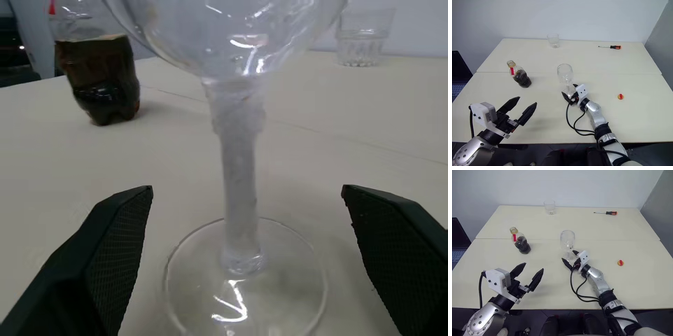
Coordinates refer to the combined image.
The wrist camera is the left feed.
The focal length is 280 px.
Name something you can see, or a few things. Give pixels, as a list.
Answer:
- stem [238, 168]

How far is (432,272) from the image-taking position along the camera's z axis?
0.060 meters

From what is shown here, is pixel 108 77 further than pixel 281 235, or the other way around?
pixel 108 77

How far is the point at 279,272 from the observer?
12.6cm

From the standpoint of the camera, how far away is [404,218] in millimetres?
68

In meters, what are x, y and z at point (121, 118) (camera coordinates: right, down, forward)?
(-0.119, -0.057, 0.334)

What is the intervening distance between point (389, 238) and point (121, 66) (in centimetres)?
28.8

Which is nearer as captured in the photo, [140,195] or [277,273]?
[140,195]

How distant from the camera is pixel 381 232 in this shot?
0.078 meters

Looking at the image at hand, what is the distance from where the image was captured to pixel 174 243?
5.86 inches

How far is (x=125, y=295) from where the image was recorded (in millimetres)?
73

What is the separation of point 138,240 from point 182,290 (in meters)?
0.051

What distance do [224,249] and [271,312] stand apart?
0.118 feet

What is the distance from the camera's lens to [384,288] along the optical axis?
0.076 metres

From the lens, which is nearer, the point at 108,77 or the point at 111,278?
the point at 111,278

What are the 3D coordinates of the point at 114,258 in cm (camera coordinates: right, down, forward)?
(-2.6, 2.3, 6.7)

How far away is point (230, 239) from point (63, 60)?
0.246 meters

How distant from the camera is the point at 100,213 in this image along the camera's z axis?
70 mm
